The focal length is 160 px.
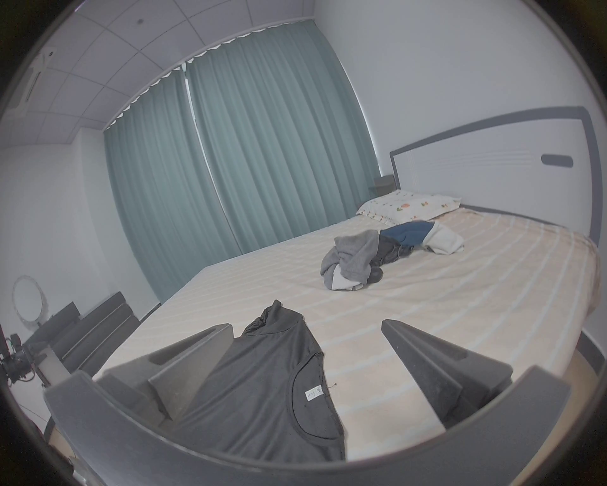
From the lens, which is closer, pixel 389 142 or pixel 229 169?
pixel 389 142

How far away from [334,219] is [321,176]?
463 millimetres

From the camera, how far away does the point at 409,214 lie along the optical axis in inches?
29.69

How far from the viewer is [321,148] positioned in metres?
1.50

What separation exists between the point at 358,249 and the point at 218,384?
1.773ft

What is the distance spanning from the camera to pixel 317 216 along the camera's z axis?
1695mm

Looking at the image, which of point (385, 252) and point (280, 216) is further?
point (280, 216)

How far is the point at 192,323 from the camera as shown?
56.4cm

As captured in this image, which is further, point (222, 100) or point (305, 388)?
point (222, 100)

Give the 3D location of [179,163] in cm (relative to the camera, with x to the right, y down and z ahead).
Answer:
(-135.6, -87.5, 143.4)

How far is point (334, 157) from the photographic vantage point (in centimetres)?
153.6

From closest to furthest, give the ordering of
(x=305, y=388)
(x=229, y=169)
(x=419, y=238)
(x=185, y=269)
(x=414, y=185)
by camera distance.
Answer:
1. (x=305, y=388)
2. (x=419, y=238)
3. (x=414, y=185)
4. (x=229, y=169)
5. (x=185, y=269)

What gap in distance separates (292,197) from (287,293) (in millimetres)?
1217

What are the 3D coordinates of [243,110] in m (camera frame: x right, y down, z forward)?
(-0.602, -1.350, 1.338)

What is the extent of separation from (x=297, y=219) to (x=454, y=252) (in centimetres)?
140.8

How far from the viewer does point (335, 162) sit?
155.3cm

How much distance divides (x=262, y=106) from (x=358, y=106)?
100.2cm

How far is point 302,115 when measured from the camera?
139.2cm

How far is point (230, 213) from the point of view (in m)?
1.63

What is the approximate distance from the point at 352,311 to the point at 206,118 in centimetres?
209.5

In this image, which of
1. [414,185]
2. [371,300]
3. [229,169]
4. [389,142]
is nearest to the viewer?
[371,300]

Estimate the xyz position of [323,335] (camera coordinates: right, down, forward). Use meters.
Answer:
(0.049, 0.223, 0.365)

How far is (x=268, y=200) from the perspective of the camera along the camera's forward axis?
1.62 metres
